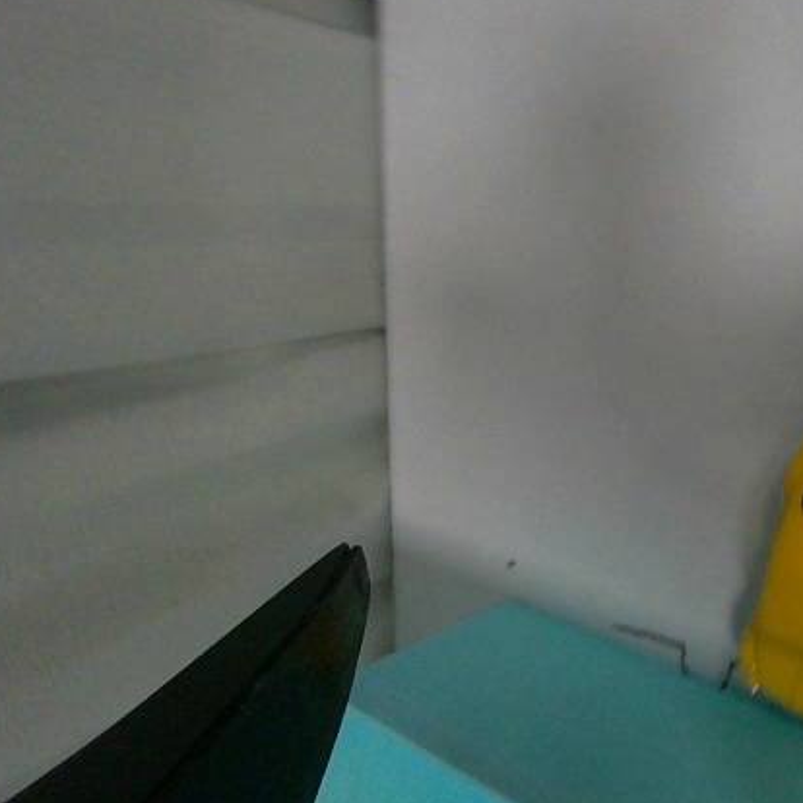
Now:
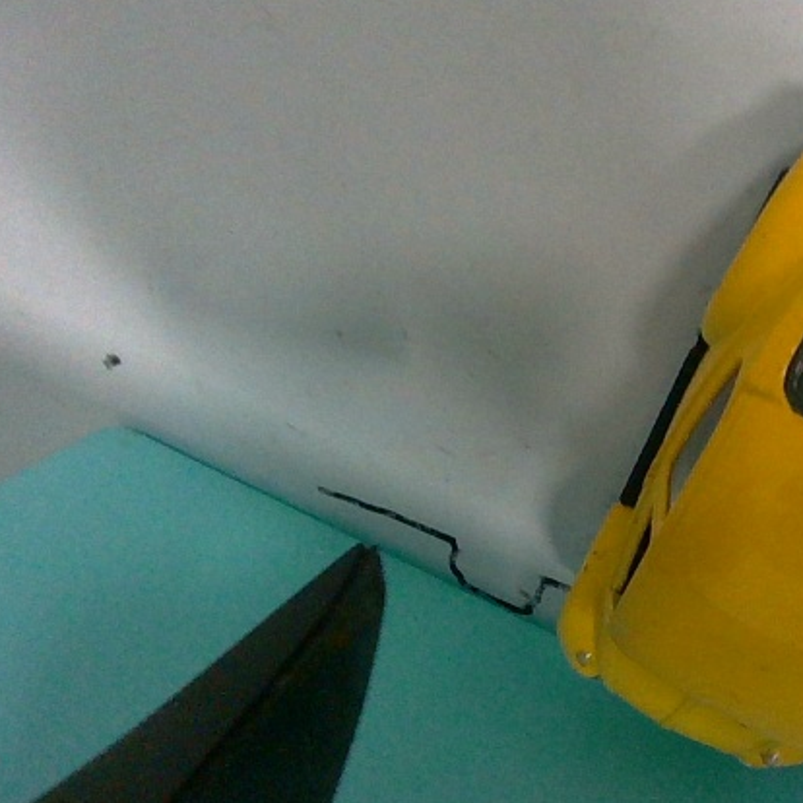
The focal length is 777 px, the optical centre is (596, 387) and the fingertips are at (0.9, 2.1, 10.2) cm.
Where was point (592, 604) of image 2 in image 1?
[751, 641]
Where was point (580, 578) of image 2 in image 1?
[747, 633]
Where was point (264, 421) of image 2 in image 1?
[587, 588]
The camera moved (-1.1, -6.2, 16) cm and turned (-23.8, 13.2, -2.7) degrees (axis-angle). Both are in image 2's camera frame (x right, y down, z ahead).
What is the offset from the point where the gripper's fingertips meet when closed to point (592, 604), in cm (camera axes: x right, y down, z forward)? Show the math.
Same point in image 1: (751, 641)
Lens distortion: small
With the camera's turn undone = (751, 641) rotated by (23.8, -13.2, 2.7) degrees = (561, 309)
Disparity in y = 309 - 604 = -295 px
Pixels from centre = 309 - 387 = -78 px
Depth = (focal length * move down - pixels from centre * move ahead) / disparity = (777 * (-6.2) - (-78) * 16) / (-295) = (-4817.4 - (-1248)) / (-295) = -3569.4 / (-295) = 12.1 cm
Right of the camera = (x - centre x) * depth / focal length = (592 - 596) * 12.1 / 777 = -0.1 cm
Down from the camera = (y - centre y) * depth / focal length = (604 - 387) * 12.1 / 777 = 3.4 cm
Offset = (right, down, depth) - fingertips = (-0.1, 3.4, 12.1) - (0.9, 2.1, 10.2) = (-1.0, 1.3, 1.9) cm
Would closing now pinch that exact spot? no
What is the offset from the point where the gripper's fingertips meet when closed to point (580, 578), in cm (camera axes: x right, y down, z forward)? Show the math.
Same point in image 1: (747, 633)
Lens distortion: small
With the camera's turn undone = (747, 633) rotated by (23.8, -13.2, 2.7) degrees = (558, 302)
Disparity in y = 302 - 578 = -276 px
Pixels from centre = 302 - 387 = -85 px
Depth = (focal length * move down - pixels from centre * move ahead) / disparity = (777 * (-6.2) - (-85) * 16) / (-276) = (-4817.4 - (-1360)) / (-276) = -3457.4 / (-276) = 12.5 cm
Right of the camera = (x - centre x) * depth / focal length = (580 - 596) * 12.5 / 777 = -0.3 cm
Down from the camera = (y - centre y) * depth / focal length = (578 - 387) * 12.5 / 777 = 3.1 cm
Offset = (right, down, depth) - fingertips = (-0.3, 3.1, 12.5) - (0.9, 2.1, 10.2) = (-1.2, 1.0, 2.3) cm
Would closing now pinch that exact spot? no
